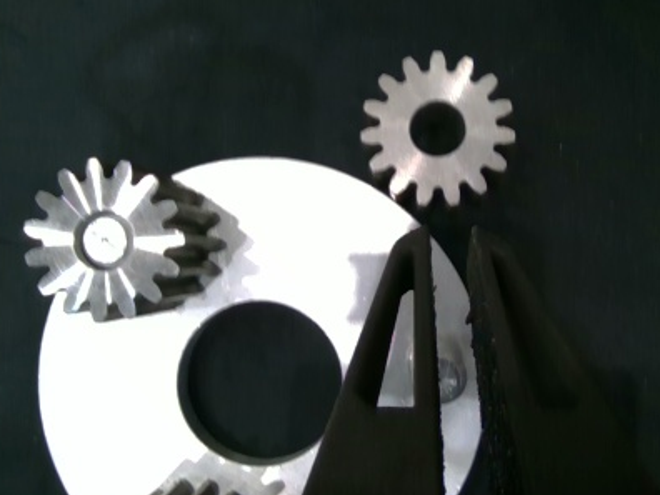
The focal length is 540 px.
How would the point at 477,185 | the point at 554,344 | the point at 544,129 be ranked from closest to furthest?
the point at 554,344
the point at 477,185
the point at 544,129

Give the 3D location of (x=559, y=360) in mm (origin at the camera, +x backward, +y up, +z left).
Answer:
(-82, -18, -37)

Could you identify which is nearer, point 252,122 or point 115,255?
point 115,255

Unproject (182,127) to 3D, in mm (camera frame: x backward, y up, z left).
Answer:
(-180, 38, 46)

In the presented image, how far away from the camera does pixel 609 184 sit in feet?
0.528

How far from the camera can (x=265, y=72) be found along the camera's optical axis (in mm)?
177

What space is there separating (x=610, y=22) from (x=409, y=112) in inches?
3.08

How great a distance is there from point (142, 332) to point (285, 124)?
78 millimetres

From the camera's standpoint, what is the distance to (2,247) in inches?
7.40

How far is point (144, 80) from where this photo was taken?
183mm

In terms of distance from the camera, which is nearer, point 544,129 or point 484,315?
point 484,315

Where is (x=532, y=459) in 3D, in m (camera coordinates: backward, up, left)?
(-0.068, -0.028, -0.027)

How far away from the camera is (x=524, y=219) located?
164 mm

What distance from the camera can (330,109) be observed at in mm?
174

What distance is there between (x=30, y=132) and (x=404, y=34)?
0.124m

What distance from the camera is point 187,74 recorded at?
0.181 m

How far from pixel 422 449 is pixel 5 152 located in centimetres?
17.5

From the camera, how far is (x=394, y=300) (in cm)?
10.7

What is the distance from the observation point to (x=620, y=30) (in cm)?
16.1

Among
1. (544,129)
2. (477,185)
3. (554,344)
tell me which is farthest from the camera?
(544,129)

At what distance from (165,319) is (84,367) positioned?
3.0 centimetres

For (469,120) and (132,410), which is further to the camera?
(132,410)

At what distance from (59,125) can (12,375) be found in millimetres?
82
